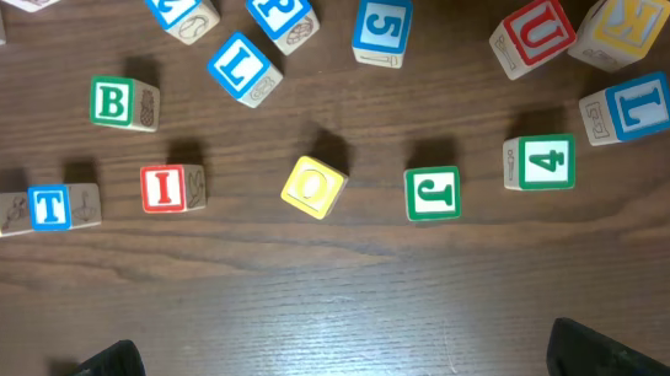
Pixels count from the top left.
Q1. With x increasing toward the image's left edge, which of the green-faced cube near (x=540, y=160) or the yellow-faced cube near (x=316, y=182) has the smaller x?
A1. The green-faced cube

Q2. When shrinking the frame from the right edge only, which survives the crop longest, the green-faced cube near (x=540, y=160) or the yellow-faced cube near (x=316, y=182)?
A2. The yellow-faced cube

